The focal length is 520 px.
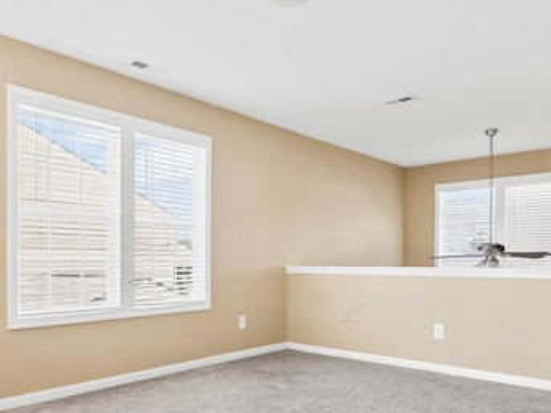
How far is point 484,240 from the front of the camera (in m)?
7.25

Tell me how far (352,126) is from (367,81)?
1364 millimetres

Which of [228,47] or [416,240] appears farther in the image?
[416,240]

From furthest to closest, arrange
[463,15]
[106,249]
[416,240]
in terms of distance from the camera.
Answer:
[416,240]
[106,249]
[463,15]

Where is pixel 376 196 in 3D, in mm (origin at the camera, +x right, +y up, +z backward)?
(1384, 121, -7284)

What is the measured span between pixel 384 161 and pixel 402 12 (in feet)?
14.6

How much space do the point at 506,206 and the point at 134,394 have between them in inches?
216

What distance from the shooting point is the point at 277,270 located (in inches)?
215

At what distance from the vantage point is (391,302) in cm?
481

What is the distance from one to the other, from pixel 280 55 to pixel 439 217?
4.68 meters

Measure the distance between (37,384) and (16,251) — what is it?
918mm

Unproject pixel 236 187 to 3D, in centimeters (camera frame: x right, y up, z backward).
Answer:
(-38, 18, -504)

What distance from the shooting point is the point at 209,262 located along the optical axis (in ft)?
15.3

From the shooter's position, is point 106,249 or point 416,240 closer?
point 106,249

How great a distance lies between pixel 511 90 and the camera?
454 centimetres

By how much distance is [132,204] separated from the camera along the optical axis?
4.05 m

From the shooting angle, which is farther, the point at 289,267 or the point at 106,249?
the point at 289,267

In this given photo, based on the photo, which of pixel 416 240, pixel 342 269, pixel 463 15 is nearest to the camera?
pixel 463 15

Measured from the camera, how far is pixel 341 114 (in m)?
5.25

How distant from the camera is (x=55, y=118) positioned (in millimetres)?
3645

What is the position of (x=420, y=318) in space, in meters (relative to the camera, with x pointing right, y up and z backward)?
(1.28, -1.01, -4.64)

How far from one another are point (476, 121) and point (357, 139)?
132cm

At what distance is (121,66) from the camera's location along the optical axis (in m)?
3.93
